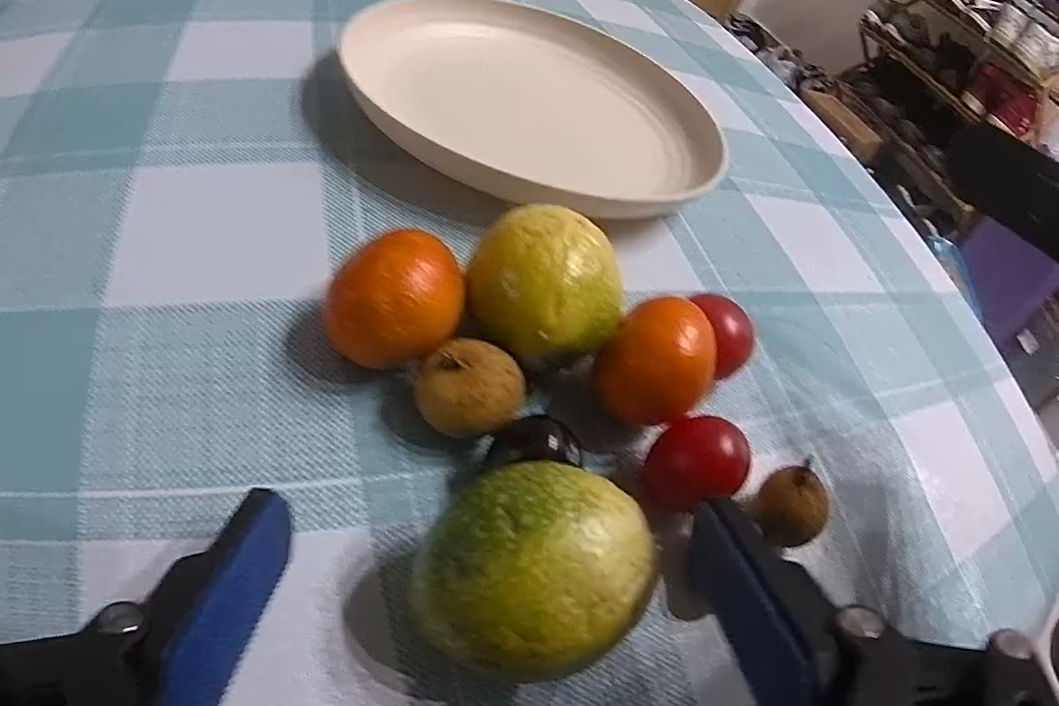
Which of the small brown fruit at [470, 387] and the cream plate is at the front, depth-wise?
small brown fruit
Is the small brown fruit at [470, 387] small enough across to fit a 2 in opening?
yes
